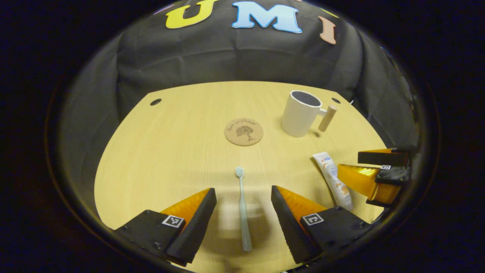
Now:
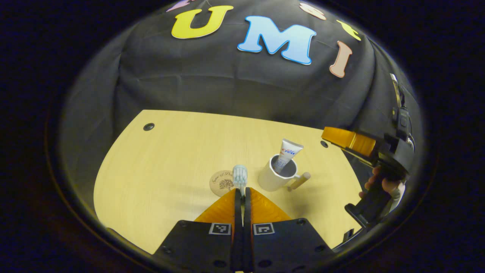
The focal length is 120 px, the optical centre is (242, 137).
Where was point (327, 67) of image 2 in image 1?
[317, 35]
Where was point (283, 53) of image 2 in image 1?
[275, 25]
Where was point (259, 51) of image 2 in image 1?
[252, 26]
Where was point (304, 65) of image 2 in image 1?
[296, 33]
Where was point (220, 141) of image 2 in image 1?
[234, 96]
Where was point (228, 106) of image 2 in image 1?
[233, 75]
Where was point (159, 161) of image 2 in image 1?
[173, 119]
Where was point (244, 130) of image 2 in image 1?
[255, 88]
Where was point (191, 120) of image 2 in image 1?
[200, 88]
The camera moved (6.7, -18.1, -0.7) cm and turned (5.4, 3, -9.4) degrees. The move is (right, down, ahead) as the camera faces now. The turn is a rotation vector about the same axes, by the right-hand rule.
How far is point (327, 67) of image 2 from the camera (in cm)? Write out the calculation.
Same point in image 1: (317, 35)
Lens distortion: too large to triangulate
Depth ≈ 51.8 cm
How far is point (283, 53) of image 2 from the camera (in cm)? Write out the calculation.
Same point in image 1: (275, 25)
Lens distortion: too large to triangulate
Depth ≈ 50.3 cm
